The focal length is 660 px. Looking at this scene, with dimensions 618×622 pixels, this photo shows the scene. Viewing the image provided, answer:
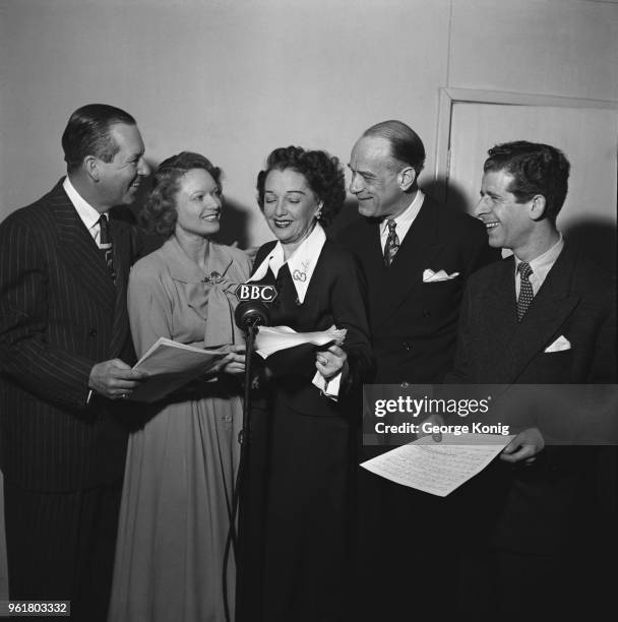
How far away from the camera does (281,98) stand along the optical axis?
337 cm

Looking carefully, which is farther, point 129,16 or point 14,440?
point 129,16

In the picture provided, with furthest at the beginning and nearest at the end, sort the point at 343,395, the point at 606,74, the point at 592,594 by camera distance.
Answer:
1. the point at 606,74
2. the point at 592,594
3. the point at 343,395

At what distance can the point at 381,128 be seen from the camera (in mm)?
2779

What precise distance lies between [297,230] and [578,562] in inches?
60.5

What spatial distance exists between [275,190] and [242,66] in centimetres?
108

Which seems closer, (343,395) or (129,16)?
(343,395)

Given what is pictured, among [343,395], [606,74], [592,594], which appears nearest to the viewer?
[343,395]

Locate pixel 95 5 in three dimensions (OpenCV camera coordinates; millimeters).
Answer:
(-1005, -1435, 3121)

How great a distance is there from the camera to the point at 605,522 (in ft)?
10.6

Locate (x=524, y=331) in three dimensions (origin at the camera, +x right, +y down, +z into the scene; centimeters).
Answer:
(71, 7, 218)

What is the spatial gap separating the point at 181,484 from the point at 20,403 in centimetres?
66

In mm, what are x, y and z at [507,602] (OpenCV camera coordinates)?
(651, 954, 2176)

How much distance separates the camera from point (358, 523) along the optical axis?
2754 millimetres

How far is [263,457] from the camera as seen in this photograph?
8.25ft

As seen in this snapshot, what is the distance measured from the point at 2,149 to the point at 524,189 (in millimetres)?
2415

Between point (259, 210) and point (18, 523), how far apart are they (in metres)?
1.86

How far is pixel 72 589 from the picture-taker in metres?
2.48

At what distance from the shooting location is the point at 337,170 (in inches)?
106

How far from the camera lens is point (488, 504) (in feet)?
7.52

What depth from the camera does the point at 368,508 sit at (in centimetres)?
276

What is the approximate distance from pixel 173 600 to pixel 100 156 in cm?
166
